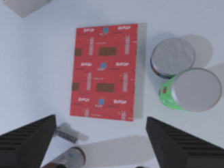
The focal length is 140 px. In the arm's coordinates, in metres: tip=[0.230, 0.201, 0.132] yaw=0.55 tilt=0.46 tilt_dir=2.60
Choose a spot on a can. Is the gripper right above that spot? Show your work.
Can: at (191, 91)
Where the gripper would land: (121, 110)
Offset right in the image: about 0.109 m
Offset up in the image: about 0.036 m
Image right, in the arm's axes = (cos(yaw), sin(yaw)) = (cos(0.55), sin(0.55)) = (0.853, 0.523)
Image up, in the arm's axes = (-sin(yaw), cos(yaw)) = (-0.523, 0.853)
Move = offset right * image right + offset up * image up = 0.109 * (0.853, 0.523) + 0.036 * (-0.523, 0.853) = (0.074, 0.088) m
New position = tip + move = (0.230, 0.201) + (0.074, 0.088) = (0.304, 0.289) m
Distance to move = sqrt(0.074^2 + 0.088^2) = 0.115 m
Lined up (within 0.02 m)? 0.115 >= 0.02, so no
